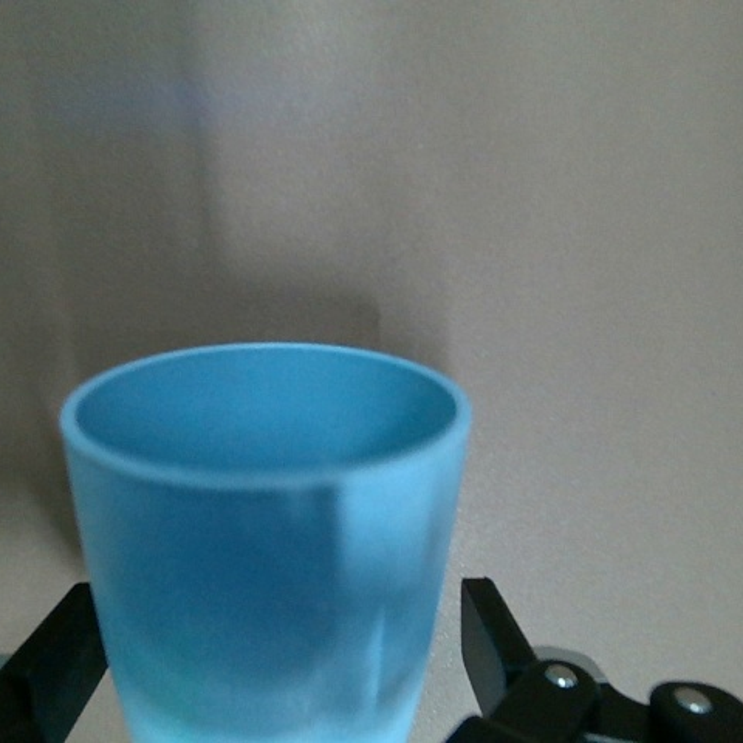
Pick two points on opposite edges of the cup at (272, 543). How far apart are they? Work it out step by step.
True span ~ 8.2 cm
Edges: (82, 543), (449, 543)
Apparent span = 449 - 82 = 367 px
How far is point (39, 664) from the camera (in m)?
0.115
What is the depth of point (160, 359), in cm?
14.6
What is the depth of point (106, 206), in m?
0.147
